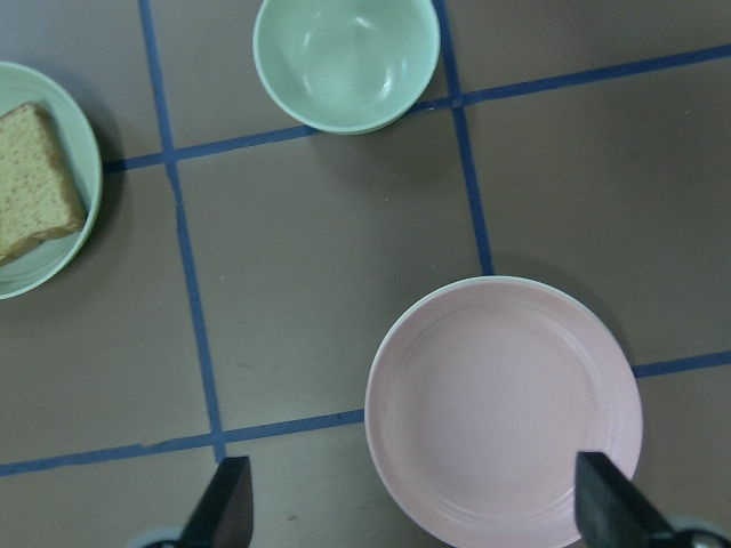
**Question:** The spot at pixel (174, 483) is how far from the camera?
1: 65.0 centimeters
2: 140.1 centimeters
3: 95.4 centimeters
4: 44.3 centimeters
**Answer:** 4: 44.3 centimeters

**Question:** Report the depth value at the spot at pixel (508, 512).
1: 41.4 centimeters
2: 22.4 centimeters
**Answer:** 1: 41.4 centimeters

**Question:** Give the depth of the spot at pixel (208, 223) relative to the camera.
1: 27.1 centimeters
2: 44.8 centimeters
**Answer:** 2: 44.8 centimeters

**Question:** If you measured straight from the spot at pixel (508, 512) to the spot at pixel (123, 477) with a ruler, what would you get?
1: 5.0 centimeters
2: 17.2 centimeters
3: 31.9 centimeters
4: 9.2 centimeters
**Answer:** 3: 31.9 centimeters

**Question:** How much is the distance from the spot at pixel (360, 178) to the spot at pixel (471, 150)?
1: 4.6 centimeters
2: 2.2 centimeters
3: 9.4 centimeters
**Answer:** 3: 9.4 centimeters

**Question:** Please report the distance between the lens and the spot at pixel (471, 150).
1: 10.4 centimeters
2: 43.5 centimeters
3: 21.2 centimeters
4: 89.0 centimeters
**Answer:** 2: 43.5 centimeters

